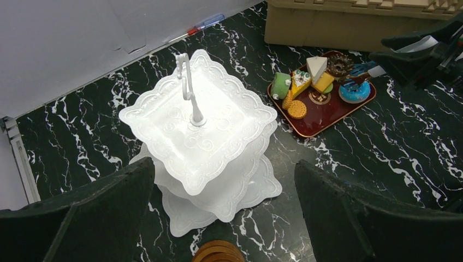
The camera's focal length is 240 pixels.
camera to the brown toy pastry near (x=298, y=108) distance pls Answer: 0.572 m.
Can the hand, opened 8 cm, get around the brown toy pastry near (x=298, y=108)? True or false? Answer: True.
